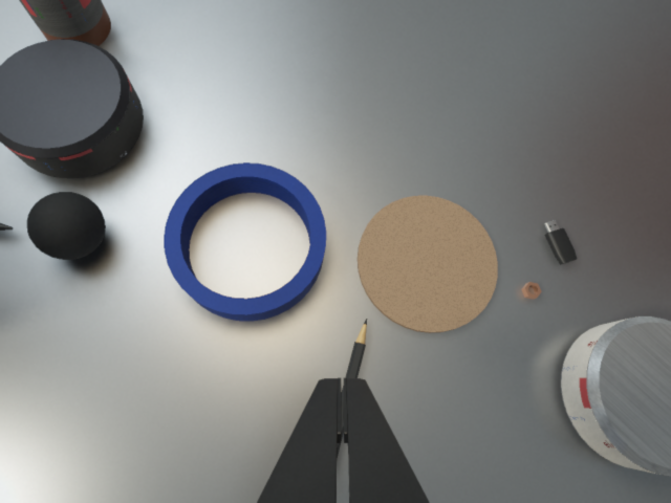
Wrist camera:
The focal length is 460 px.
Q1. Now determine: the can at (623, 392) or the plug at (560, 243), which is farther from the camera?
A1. the plug

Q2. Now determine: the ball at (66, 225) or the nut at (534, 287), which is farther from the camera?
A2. the nut

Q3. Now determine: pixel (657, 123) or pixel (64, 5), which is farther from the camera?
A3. pixel (657, 123)

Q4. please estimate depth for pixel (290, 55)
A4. 13.4 inches

